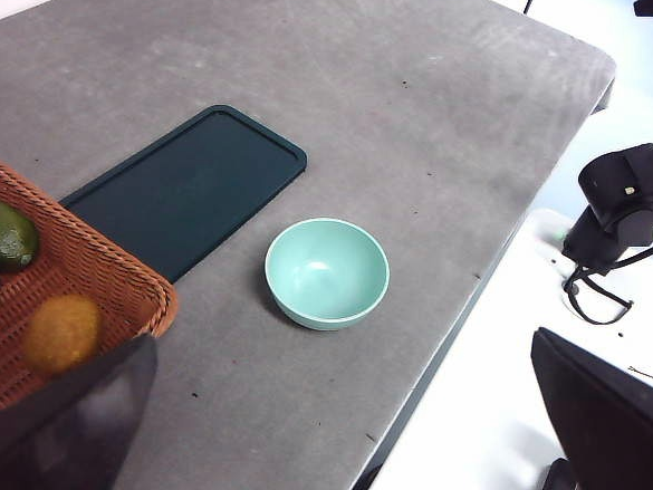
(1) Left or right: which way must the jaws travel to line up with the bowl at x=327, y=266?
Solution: I'm going with left.
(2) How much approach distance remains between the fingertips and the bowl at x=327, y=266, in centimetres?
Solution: Estimated 38.6cm.
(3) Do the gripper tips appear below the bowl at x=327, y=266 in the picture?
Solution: Yes.
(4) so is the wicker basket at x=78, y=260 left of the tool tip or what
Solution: Yes
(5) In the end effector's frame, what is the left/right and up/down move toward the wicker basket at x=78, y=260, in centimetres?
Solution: It's 25.3cm left and 13.0cm down in the gripper's frame.
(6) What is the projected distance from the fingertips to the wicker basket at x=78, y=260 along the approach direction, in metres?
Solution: About 0.331m along the axis.
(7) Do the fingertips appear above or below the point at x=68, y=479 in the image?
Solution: The fingertips appear above the point at x=68, y=479 in the image.
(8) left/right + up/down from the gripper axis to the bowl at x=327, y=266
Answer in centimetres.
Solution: Aligning the claw with the bowl at x=327, y=266 in the gripper's own frame takes 2.2cm left and 16.2cm down.
